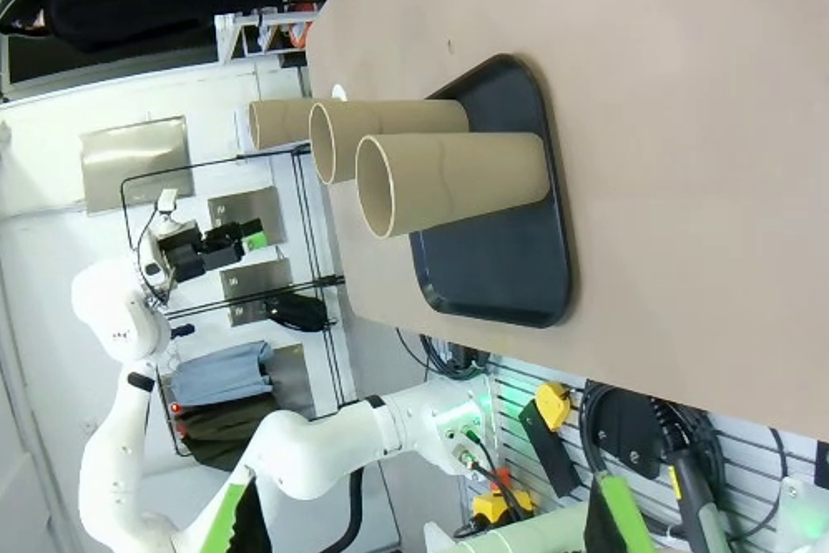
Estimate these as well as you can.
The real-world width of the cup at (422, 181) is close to 7 cm.
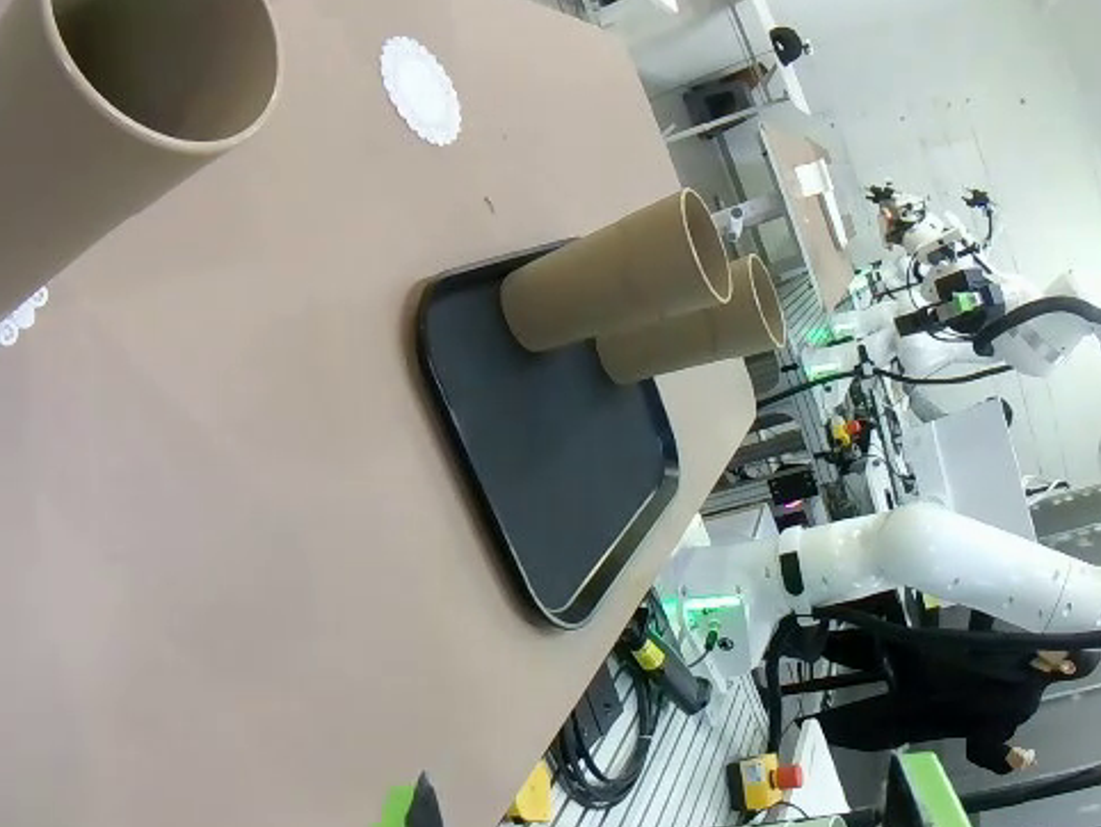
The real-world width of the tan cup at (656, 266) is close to 7 cm.
